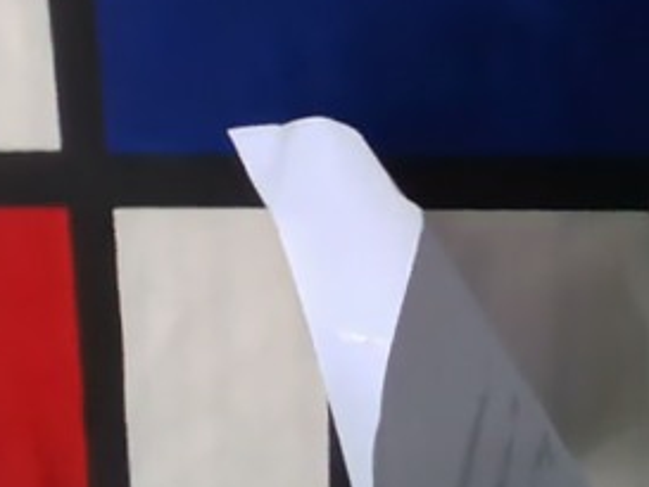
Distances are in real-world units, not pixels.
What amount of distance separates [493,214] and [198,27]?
6.11 inches

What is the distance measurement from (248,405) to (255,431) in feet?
0.04

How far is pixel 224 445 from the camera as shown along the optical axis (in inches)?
20.39

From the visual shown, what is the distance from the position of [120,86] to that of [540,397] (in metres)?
0.24

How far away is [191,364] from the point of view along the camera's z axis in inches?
20.09

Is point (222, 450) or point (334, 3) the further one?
point (222, 450)

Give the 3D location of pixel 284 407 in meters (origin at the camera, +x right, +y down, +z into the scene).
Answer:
(-0.019, 0.078, 0.511)

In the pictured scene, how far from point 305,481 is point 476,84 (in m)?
0.20

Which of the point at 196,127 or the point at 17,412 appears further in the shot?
the point at 17,412

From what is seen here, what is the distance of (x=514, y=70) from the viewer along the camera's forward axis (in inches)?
18.38

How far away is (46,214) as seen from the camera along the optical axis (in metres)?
0.50

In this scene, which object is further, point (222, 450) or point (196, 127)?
point (222, 450)

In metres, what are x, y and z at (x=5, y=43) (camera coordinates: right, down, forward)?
(-0.140, -0.088, 0.485)

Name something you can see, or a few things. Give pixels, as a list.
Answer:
- paper [400, 350]

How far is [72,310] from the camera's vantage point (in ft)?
1.67

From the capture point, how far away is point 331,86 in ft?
1.56

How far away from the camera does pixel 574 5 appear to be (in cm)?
45.9

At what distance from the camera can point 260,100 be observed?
1.576 ft
